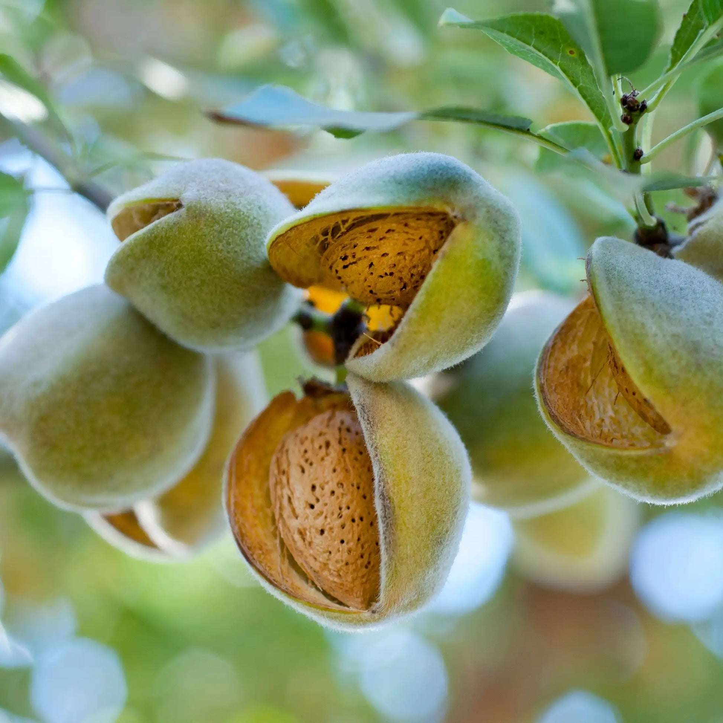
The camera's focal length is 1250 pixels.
### How far are the open almond husk at column 348, row 499 and the green leaf at column 357, row 120 from each other? A rough figure will do. Reply in plain English.
About 6 centimetres apart.

### check: width of the open almond husk at column 348, row 499 < 7.4 centimetres? Return a boolean.
True

### Range to the open almond husk at column 348, row 499? A rough figure will do. Reply in plain English.
Approximately 21 centimetres.

